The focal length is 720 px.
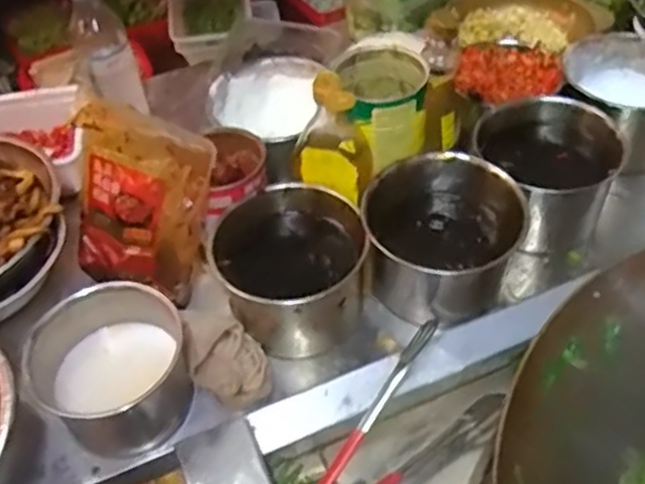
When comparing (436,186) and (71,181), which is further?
(71,181)

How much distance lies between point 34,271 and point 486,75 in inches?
21.32

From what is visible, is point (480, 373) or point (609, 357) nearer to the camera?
point (609, 357)

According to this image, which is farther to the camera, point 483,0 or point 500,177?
point 483,0

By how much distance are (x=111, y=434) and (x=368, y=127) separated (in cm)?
37.3

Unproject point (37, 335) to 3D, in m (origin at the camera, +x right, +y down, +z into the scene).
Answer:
(-0.259, 0.085, 0.655)

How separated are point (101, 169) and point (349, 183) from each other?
255mm

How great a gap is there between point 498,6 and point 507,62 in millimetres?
183

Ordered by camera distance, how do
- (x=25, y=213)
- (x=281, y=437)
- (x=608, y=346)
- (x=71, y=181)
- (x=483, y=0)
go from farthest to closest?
1. (x=483, y=0)
2. (x=71, y=181)
3. (x=25, y=213)
4. (x=281, y=437)
5. (x=608, y=346)

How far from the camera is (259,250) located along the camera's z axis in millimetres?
740

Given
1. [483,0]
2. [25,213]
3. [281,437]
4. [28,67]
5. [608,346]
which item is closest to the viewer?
[608,346]

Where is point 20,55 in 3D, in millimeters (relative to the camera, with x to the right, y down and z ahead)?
(-845, -521, 2008)

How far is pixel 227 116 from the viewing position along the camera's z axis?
87.1 cm

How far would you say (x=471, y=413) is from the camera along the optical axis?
70.8cm

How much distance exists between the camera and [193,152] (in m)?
0.687

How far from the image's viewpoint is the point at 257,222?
0.731m

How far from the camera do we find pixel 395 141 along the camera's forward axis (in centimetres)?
73.4

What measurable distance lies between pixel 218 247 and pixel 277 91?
0.253 metres

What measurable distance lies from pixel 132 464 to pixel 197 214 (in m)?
0.242

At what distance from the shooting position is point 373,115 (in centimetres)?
70.4

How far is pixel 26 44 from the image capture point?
1981 mm

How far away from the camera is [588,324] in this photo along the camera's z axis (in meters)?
0.594

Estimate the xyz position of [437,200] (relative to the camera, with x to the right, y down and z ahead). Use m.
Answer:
(0.120, -0.043, 0.755)
